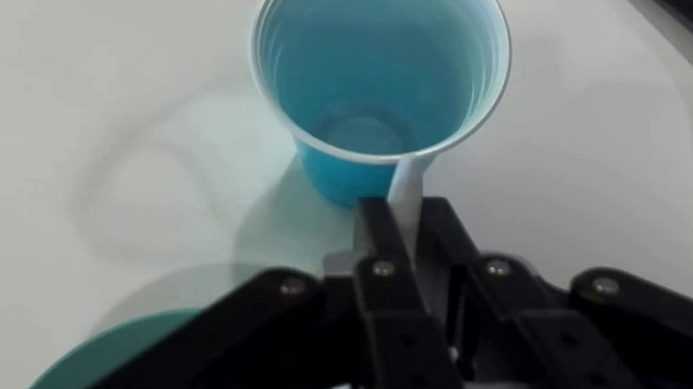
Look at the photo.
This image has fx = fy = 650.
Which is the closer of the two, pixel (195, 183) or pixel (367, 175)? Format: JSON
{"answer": "pixel (367, 175)"}

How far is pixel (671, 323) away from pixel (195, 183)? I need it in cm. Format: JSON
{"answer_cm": 27}

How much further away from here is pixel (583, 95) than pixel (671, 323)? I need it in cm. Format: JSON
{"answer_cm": 26}

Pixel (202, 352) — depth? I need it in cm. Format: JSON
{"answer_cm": 10}

